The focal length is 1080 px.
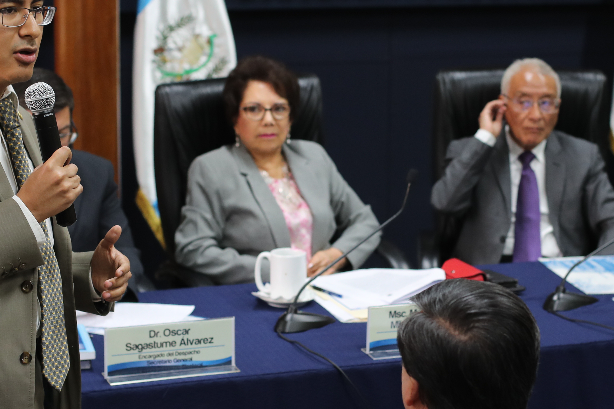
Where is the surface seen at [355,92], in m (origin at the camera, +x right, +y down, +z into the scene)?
(0.21, -0.48, 4.67)

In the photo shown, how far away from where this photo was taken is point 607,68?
4.94 meters

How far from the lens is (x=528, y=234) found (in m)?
3.33

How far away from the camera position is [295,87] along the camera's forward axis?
10.4 feet

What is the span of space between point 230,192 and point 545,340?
3.83 feet

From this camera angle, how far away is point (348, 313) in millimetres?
2363

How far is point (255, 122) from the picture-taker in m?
3.09

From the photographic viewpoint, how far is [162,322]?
2023mm

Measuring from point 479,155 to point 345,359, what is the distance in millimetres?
1265

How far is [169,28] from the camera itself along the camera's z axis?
419cm

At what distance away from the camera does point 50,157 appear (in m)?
1.57

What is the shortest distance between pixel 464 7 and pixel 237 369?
119 inches

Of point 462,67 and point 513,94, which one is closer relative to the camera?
point 513,94

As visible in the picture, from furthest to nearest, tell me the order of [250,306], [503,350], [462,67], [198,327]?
[462,67], [250,306], [198,327], [503,350]

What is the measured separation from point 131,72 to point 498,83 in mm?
1649

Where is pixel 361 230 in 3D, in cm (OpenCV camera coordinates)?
(16, 8, 324)

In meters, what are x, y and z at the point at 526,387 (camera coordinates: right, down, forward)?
(0.28, 0.23, 1.37)

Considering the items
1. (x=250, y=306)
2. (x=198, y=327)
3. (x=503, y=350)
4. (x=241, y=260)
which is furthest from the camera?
(x=241, y=260)

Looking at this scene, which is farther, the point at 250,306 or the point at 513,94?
the point at 513,94

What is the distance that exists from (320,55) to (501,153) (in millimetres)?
1442

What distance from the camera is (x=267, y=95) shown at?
3.08 m

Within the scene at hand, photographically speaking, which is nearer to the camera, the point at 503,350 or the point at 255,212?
the point at 503,350

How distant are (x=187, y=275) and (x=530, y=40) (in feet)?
7.93
